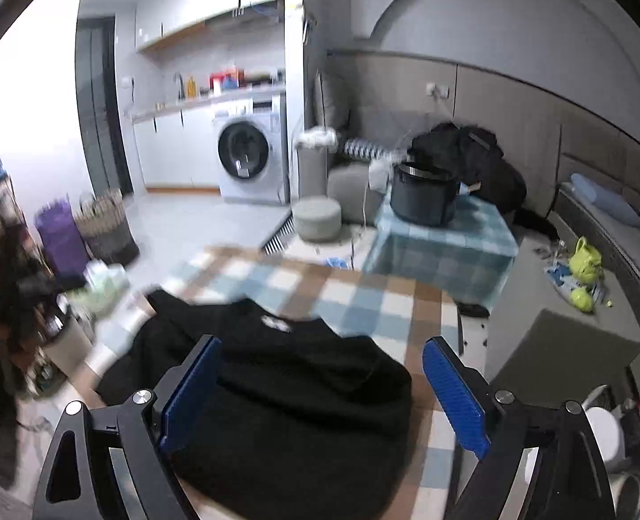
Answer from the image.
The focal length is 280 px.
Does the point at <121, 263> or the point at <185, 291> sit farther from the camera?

the point at <121, 263>

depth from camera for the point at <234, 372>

approximately 0.421 metres

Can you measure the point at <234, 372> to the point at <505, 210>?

approximately 1.659 metres

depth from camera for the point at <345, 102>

approximately 2.158 metres

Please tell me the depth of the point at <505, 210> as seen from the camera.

approximately 1.350 metres

